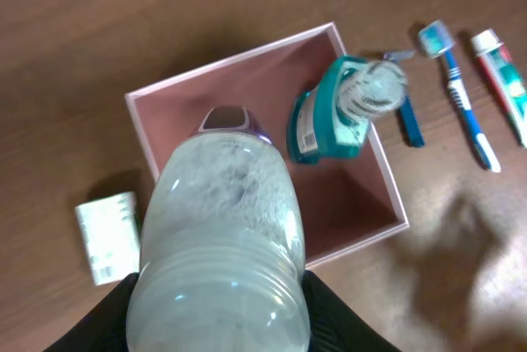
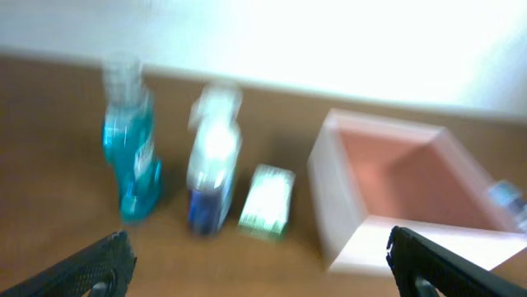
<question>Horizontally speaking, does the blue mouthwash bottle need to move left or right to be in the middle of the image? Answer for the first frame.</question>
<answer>Left</answer>
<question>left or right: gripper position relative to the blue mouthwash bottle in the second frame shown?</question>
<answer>Right</answer>
